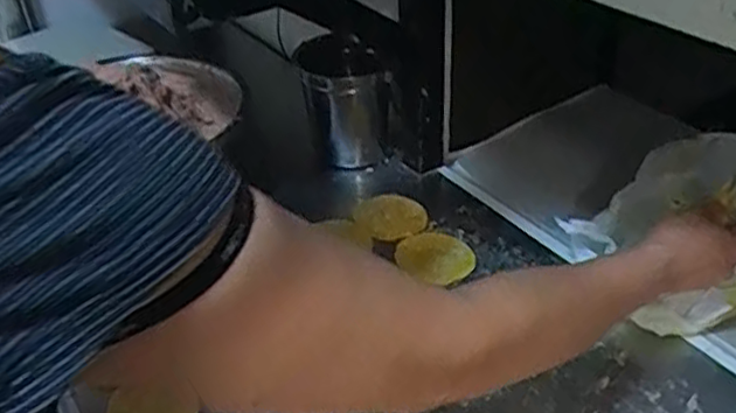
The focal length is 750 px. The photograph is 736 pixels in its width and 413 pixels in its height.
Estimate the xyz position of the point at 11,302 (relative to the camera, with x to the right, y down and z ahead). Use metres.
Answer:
(-0.133, 0.036, 0.278)

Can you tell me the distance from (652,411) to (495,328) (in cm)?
27.4

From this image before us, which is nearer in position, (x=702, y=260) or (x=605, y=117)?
(x=702, y=260)

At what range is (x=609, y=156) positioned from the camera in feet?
2.954

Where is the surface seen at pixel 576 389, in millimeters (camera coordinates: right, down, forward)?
(180, 158, 646)

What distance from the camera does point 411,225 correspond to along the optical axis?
82.5cm

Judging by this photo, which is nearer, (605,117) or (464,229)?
(464,229)

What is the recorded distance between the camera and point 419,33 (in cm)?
79.8

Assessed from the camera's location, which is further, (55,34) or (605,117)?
(55,34)

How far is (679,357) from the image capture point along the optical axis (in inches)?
26.25

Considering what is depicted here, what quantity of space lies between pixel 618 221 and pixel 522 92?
1.063 feet

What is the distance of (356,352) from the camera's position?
374 mm

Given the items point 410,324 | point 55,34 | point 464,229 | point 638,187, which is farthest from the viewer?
point 55,34

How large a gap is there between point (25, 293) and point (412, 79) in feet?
1.996

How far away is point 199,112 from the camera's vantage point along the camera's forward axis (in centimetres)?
88.9

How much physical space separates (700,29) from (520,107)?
427 millimetres

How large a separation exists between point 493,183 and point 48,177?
2.315 ft

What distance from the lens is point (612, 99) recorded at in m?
0.923

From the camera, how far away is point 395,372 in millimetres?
400

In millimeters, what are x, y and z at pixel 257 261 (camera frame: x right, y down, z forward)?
(-48, 24, 323)

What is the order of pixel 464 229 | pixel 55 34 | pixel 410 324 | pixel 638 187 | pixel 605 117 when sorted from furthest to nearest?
pixel 55 34
pixel 605 117
pixel 464 229
pixel 638 187
pixel 410 324

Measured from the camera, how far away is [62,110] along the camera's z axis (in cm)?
27.6

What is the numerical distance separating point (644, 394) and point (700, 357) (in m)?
0.075
